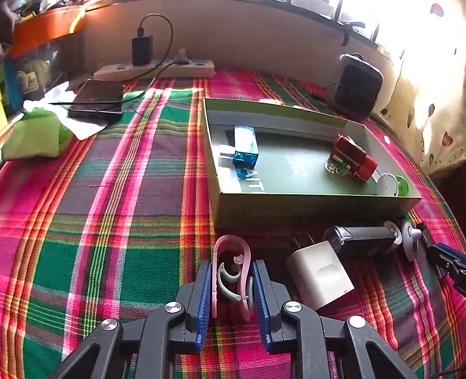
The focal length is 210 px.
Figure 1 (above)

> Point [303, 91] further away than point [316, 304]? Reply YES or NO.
YES
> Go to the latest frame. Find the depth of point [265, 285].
about 8.9 centimetres
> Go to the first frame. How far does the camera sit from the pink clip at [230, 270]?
about 11.5 centimetres
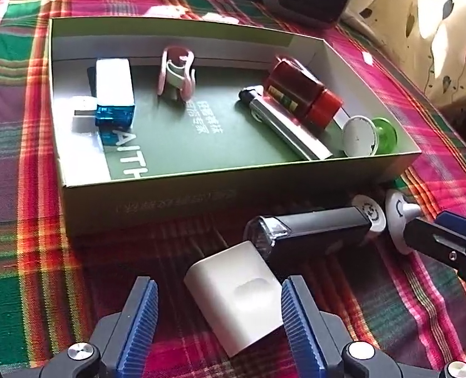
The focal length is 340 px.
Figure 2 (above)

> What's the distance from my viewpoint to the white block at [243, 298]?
about 12.8 centimetres
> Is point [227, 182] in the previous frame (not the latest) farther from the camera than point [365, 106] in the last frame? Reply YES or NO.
NO
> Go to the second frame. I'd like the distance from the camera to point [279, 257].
about 15.0 centimetres
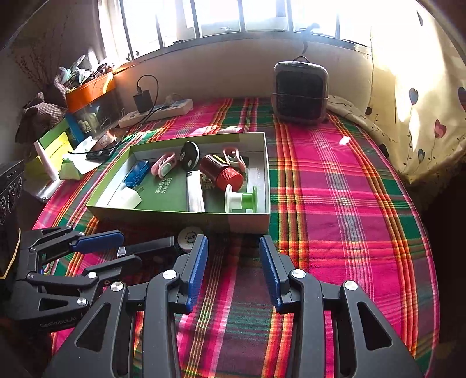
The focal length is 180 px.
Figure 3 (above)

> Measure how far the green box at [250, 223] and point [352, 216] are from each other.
about 12.4 centimetres
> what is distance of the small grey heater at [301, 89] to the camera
about 28.4 centimetres
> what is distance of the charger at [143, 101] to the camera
about 44.5 centimetres
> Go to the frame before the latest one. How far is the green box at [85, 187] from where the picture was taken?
about 11.4 centimetres
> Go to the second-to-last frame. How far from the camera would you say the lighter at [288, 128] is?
about 22.3 centimetres
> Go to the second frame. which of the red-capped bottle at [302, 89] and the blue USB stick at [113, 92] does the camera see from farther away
the red-capped bottle
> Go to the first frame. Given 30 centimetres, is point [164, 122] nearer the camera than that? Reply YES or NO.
YES
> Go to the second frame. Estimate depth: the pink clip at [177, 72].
about 22.0 centimetres
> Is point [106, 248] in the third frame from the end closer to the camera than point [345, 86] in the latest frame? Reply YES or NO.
YES
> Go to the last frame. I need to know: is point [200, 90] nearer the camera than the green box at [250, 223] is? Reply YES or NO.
NO
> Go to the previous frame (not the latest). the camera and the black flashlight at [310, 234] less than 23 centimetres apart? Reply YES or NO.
YES
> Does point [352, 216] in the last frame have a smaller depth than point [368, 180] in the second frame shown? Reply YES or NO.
YES
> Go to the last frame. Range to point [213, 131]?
about 34.5 centimetres
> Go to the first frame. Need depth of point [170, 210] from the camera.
about 15.0 centimetres
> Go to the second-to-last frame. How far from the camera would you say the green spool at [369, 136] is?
about 22.5 centimetres
